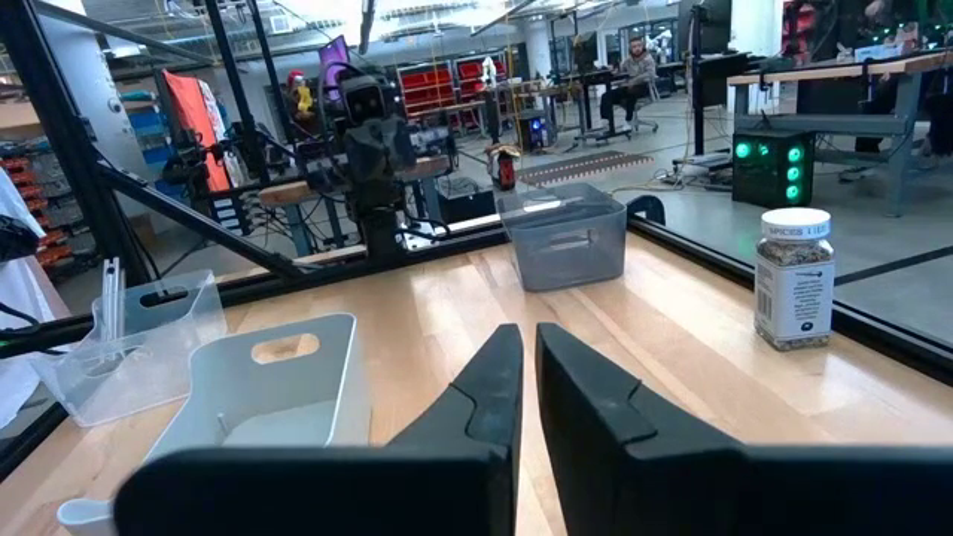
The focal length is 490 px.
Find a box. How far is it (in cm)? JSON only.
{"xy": [563, 221], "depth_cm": 61.1}
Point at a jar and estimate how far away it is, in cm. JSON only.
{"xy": [795, 252], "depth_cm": 36.5}
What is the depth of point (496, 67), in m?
4.387
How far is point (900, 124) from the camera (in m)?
2.728
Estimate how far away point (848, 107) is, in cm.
298.9
